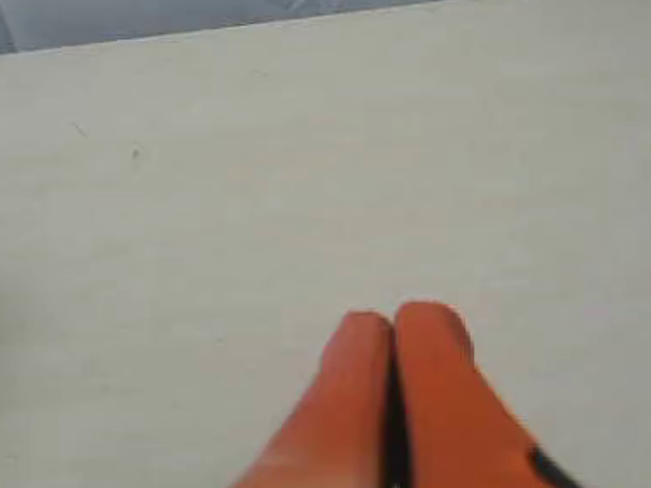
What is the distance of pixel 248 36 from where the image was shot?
643 mm

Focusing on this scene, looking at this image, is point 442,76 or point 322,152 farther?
point 442,76

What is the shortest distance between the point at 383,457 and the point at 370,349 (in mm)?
16

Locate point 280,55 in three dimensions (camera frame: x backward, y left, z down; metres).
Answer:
(-0.615, 0.033, -0.138)

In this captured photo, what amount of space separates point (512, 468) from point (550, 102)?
479 mm

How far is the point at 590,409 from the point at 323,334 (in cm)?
11.9

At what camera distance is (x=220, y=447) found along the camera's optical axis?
34.6 cm

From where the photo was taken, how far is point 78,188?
1.644ft

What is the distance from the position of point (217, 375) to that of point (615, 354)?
6.68 inches

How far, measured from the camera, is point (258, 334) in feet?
1.29

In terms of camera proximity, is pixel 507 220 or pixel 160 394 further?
pixel 507 220

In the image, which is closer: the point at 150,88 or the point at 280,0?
the point at 150,88

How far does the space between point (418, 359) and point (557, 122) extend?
43.5 cm

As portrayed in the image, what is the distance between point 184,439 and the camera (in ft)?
1.15

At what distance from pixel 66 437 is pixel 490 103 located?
0.32 meters

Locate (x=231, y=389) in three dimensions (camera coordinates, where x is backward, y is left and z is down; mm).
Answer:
(-369, 39, 60)

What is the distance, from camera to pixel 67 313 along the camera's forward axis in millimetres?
417

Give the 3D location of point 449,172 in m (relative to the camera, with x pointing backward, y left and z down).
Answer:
(-0.477, -0.070, -0.040)

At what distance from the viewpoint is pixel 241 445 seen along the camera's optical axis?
345 millimetres

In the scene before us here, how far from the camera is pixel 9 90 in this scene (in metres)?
0.61

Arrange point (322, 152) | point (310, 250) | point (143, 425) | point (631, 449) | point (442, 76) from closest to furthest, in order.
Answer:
point (631, 449) → point (143, 425) → point (310, 250) → point (322, 152) → point (442, 76)

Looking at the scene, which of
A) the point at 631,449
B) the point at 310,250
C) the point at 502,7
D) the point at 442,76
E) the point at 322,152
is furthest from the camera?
the point at 502,7

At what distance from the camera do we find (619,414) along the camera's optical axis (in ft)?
1.10
